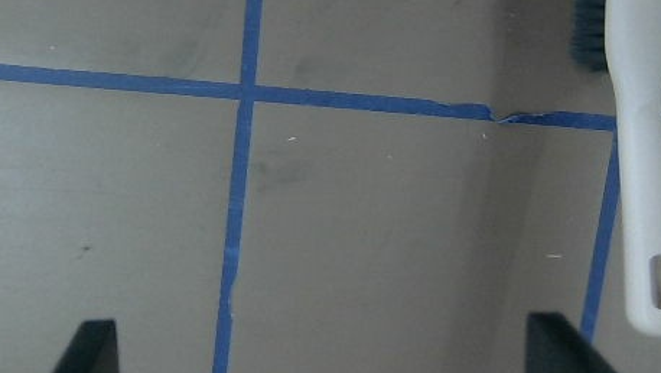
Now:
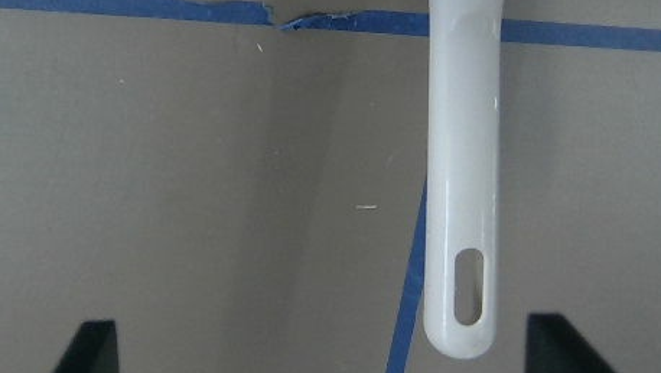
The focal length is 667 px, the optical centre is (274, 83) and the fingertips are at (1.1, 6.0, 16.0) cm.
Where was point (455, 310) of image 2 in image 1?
[652, 299]
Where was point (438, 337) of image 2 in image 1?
[640, 319]
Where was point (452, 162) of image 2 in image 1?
[642, 197]
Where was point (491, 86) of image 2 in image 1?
out of view
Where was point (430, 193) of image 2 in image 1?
[625, 220]
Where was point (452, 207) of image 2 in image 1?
[644, 226]
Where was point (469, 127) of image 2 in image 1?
[652, 175]
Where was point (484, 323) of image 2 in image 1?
out of view
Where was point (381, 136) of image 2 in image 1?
[565, 201]
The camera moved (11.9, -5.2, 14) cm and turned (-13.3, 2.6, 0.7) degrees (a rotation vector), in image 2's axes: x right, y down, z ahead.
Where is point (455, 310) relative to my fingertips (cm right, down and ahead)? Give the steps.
Match in image 1: (652, 299)
Lens distortion: small
Without the rotation = (652, 299) rotated by (13.3, -2.6, -0.7) degrees = (599, 130)
Disparity in y = 130 − 310 = -180 px
Pixels from centre = 130 − 83 = 47 px
Depth = (focal length × move down − pixels from centre × move ahead) ÷ disparity = (667 × (-5.2) − 47 × 14) ÷ (-180) = (-3468.4 − 658) ÷ (-180) = -4126.4 ÷ (-180) = 22.9 cm
Right of the camera = (x − centre x) × depth ÷ focal length = (455 − 274) × 22.9 ÷ 667 = 6.2 cm
Down from the camera = (y − centre y) × depth ÷ focal length = (310 − 83) × 22.9 ÷ 667 = 7.8 cm
Offset = (right, down, depth) − fingertips = (6.2, 7.8, 22.9) − (1.1, 6.0, 16.0) = (5.1, 1.8, 6.9) cm
Between the fingers? no
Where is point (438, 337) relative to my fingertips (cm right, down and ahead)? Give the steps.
Match in image 1: (640, 319)
Lens distortion: small
Without the rotation = (640, 319) rotated by (13.3, -2.6, -0.7) degrees = (586, 148)
Disparity in y = 148 − 337 = -189 px
Pixels from centre = 148 − 83 = 65 px
Depth = (focal length × move down − pixels from centre × move ahead) ÷ disparity = (667 × (-5.2) − 65 × 14) ÷ (-189) = (-3468.4 − 910) ÷ (-189) = -4378.4 ÷ (-189) = 23.2 cm
Right of the camera = (x − centre x) × depth ÷ focal length = (438 − 274) × 23.2 ÷ 667 = 5.7 cm
Down from the camera = (y − centre y) × depth ÷ focal length = (337 − 83) × 23.2 ÷ 667 = 8.8 cm
Offset = (right, down, depth) − fingertips = (5.7, 8.8, 23.2) − (1.1, 6.0, 16.0) = (4.6, 2.8, 7.2) cm
Between the fingers? no
